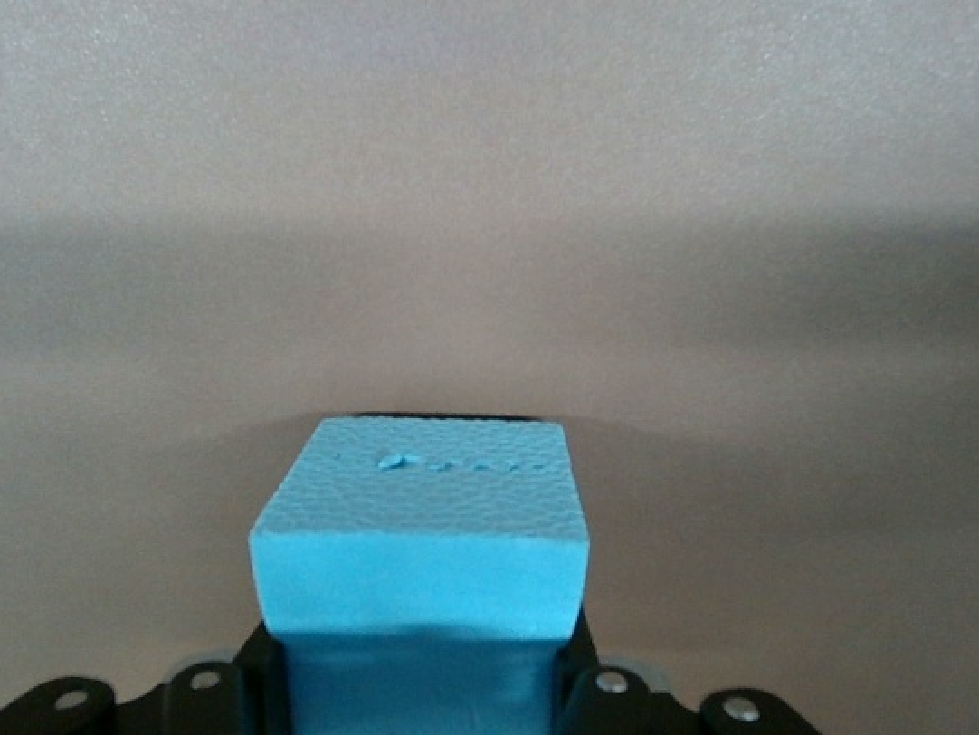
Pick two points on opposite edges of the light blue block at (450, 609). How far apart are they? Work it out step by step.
Actual size ≈ 5.6 cm
Endpoints: (261, 609), (578, 609)
Size in pixels = 578 − 261 = 317 px
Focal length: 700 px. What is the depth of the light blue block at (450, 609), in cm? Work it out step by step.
Distance from the camera = focal length × actual size / size in pixels = 700 × 5.6 / 317 = 12.4 cm
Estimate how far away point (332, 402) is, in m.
0.18
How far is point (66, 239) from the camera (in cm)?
17.0
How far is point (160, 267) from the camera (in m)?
0.17
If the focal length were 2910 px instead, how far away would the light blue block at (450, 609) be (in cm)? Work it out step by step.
Distance from the camera = focal length × actual size / size in pixels = 2910 × 5.6 / 317 = 51.4 cm
